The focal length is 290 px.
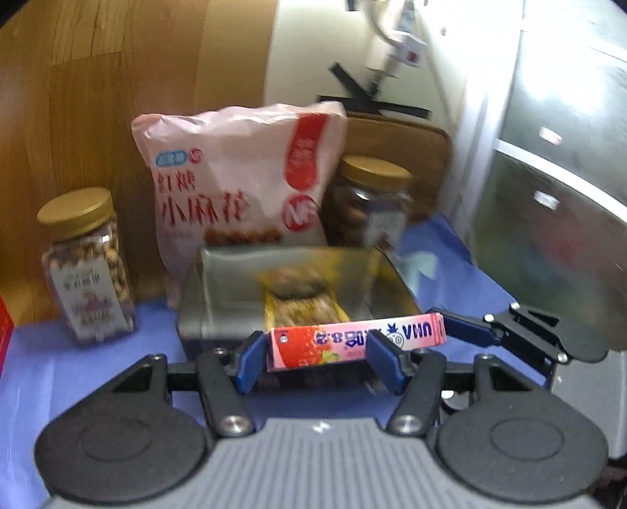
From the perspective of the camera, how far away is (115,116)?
8.90 inches

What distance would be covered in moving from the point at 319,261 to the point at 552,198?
1.426 ft

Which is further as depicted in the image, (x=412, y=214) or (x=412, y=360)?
(x=412, y=214)

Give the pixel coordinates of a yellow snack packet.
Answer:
(302, 302)

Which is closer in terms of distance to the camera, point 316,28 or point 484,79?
point 316,28

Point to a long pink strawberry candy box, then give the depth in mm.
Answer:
(357, 343), 151 mm

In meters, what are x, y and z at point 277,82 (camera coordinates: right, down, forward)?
(-0.054, -0.232, 0.309)

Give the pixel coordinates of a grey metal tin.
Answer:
(220, 298)

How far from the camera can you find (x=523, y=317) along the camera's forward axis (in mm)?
171

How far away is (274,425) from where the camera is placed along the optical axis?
0.188ft

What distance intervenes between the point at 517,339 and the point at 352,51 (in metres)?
0.394

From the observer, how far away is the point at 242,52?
10.27 inches

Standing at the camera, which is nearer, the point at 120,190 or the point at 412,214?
the point at 120,190

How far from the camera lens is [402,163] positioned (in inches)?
17.95

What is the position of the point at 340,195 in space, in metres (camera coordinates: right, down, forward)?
(0.026, -0.095, 0.369)

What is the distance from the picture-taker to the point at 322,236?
0.362 meters

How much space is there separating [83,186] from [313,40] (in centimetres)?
33.5

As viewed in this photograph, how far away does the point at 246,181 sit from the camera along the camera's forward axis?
0.287m

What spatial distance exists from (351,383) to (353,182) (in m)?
0.236

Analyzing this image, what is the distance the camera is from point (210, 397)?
0.227ft
